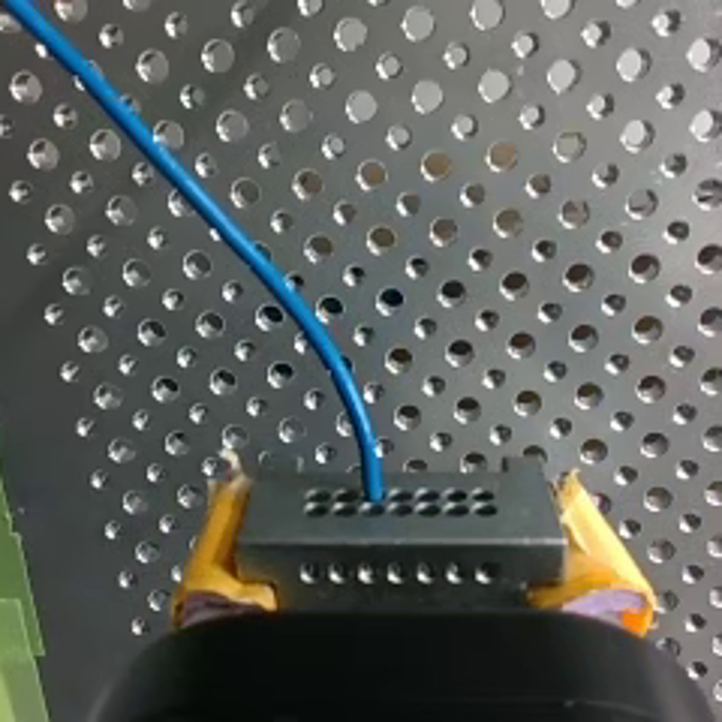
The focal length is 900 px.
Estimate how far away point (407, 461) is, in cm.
31.1
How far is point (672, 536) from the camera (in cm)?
31.4
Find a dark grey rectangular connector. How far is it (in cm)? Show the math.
Pixel: (446, 549)
Edges: (238, 542), (560, 532)
Size in pixels = √((560 - 238)² + (542 - 532)²) = 322 px
True size ≈ 4.3 cm
Depth = focal length × true size / size in pixels = 900 × 4.3 / 322 = 12.0 cm
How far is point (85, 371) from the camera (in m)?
0.306
